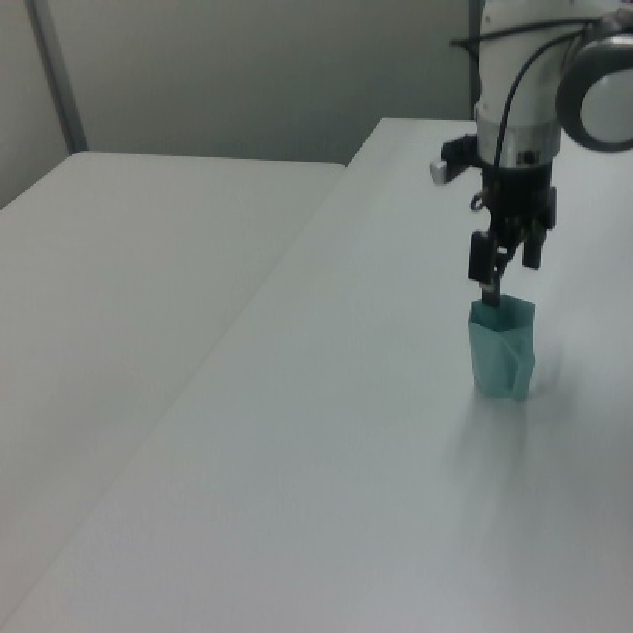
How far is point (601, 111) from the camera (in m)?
0.850
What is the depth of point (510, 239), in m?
1.065
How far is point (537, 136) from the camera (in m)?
0.971
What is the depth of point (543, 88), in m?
0.941
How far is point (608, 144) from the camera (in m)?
0.871
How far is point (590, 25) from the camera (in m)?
0.916
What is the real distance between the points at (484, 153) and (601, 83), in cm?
18.4
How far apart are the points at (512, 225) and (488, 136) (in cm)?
11.2
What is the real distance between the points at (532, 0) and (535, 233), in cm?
28.8
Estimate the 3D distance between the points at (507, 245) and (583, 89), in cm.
24.7
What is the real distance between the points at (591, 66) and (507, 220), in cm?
22.9
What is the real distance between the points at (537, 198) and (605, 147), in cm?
15.4
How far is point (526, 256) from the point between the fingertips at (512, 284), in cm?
4.6
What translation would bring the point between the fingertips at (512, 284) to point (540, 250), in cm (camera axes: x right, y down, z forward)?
3.4, -4.1, 0.2
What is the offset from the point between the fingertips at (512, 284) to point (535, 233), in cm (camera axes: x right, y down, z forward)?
2.2, -5.7, -2.8
